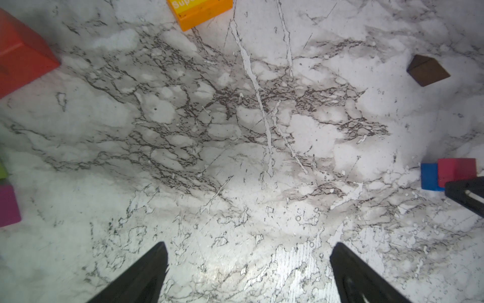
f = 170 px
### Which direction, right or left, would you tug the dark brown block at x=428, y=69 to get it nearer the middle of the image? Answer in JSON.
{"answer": "left"}

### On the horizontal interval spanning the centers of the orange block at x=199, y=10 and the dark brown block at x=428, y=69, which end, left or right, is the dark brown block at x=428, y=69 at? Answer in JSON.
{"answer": "right"}

